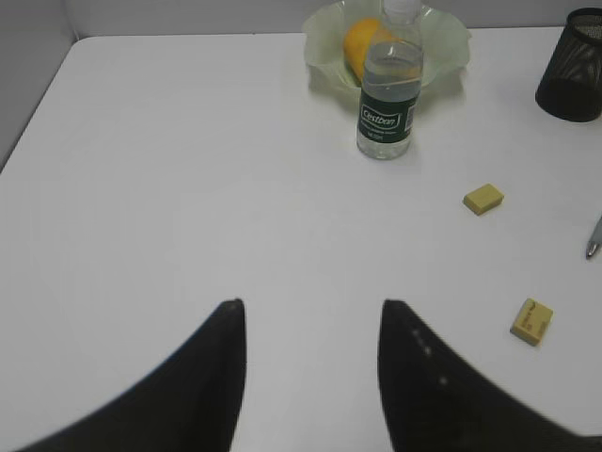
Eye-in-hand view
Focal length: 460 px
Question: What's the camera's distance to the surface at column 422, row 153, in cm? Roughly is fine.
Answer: roughly 51 cm

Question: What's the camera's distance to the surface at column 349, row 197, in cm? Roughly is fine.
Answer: roughly 47 cm

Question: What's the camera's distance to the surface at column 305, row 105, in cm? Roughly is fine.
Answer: roughly 57 cm

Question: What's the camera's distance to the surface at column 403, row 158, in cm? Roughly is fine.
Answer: roughly 50 cm

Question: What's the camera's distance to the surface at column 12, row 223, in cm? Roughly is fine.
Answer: roughly 45 cm

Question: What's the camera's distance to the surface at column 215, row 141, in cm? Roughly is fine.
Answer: roughly 53 cm

